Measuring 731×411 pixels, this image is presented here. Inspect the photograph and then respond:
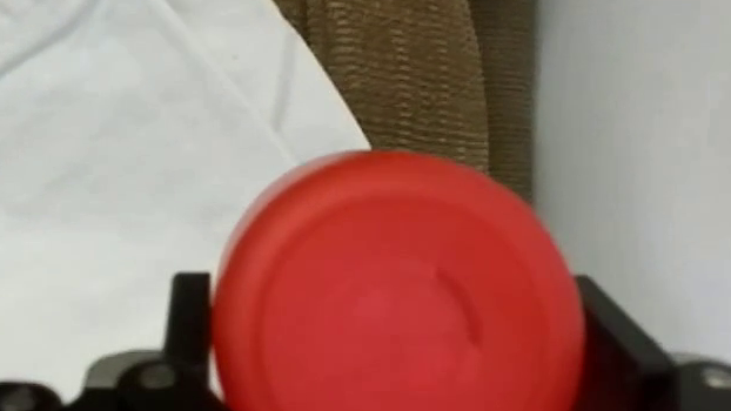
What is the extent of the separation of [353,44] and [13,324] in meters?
0.172

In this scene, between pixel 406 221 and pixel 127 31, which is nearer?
pixel 406 221

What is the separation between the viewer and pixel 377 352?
142 mm

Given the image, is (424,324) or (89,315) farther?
(89,315)

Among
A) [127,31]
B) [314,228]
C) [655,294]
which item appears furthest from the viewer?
[655,294]

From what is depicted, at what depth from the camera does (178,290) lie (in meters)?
0.149

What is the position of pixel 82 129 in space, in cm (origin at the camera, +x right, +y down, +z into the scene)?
(-10.4, -2.8, 30.7)

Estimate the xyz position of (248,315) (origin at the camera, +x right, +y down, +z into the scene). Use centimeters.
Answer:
(-1.9, 1.8, 13.9)

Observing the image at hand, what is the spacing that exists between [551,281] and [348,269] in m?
0.034

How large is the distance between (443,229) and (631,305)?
0.358 m

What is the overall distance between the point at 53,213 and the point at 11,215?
0.017 m

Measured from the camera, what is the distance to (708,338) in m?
0.447

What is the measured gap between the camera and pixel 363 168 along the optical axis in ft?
0.480

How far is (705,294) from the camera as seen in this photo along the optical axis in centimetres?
44.8

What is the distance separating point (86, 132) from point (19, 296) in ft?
0.221

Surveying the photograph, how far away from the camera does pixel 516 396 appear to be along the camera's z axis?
0.146m

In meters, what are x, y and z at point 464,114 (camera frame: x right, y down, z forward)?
(0.042, -0.040, 0.393)

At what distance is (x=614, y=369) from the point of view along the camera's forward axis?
0.144 m

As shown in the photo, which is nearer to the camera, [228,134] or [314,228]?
[314,228]

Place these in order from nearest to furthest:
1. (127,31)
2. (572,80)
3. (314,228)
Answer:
(314,228), (127,31), (572,80)

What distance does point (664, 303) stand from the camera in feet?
1.521

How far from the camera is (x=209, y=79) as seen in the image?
0.998ft
